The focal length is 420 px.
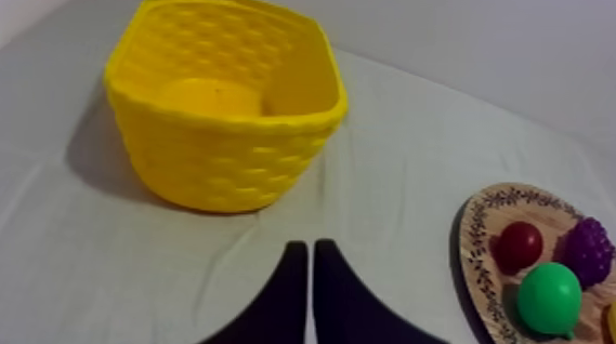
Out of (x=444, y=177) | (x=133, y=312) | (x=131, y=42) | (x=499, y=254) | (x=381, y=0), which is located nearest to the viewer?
(x=133, y=312)

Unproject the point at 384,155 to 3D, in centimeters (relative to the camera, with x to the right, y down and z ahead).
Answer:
(9.2, -2.0, 49.9)

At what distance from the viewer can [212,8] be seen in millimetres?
449

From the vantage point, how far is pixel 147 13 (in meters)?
0.383

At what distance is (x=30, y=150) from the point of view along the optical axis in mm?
352

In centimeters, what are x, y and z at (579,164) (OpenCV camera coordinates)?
(50.0, -1.5, 65.3)

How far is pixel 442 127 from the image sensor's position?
590 millimetres

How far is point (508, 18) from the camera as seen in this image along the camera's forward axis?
620 millimetres

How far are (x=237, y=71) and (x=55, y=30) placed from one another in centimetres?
31.1

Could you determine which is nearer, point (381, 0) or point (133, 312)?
point (133, 312)

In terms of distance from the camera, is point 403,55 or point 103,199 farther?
point 403,55

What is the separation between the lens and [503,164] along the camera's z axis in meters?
0.563

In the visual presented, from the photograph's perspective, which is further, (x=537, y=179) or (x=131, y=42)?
(x=537, y=179)

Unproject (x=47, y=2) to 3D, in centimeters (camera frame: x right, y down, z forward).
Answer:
(-41.7, -27.4, 53.6)

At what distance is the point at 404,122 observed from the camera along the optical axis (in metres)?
0.568

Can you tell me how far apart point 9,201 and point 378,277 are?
341 mm

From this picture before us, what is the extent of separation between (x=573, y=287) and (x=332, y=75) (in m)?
0.304

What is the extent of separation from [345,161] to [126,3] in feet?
1.597

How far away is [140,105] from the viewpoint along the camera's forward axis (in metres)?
0.270

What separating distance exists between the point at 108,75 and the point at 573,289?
442mm

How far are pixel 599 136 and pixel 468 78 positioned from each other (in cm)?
33.8

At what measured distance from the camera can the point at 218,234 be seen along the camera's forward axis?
35.1 centimetres

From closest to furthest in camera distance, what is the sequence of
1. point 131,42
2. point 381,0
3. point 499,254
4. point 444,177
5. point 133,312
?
point 133,312 → point 131,42 → point 499,254 → point 444,177 → point 381,0
